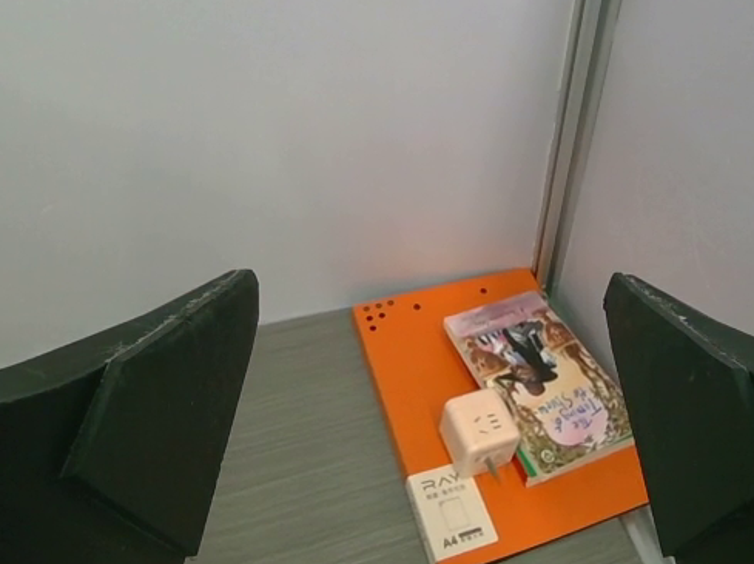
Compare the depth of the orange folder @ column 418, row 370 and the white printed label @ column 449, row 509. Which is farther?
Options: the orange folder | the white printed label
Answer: the orange folder
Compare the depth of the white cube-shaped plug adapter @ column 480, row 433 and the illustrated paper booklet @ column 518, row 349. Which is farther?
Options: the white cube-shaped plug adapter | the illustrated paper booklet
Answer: the illustrated paper booklet
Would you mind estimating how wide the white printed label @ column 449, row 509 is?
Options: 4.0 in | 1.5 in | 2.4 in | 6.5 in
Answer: 2.4 in
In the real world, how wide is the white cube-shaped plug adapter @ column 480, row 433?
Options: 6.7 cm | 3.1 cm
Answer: 6.7 cm
